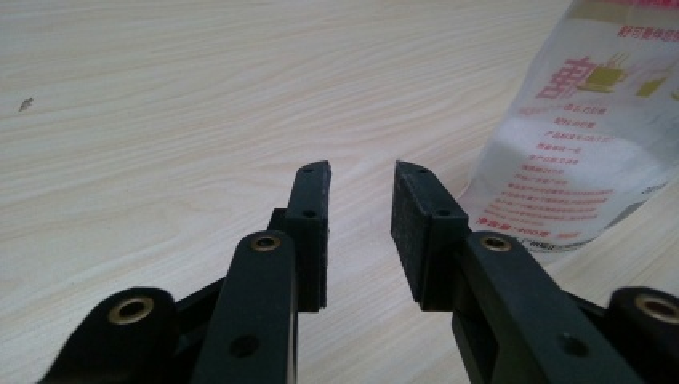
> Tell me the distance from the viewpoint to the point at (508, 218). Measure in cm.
16.9 cm from the camera.
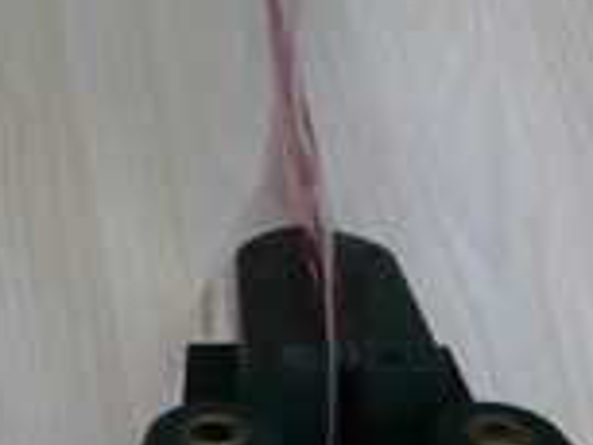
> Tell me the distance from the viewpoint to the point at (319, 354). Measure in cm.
8.2 cm from the camera.
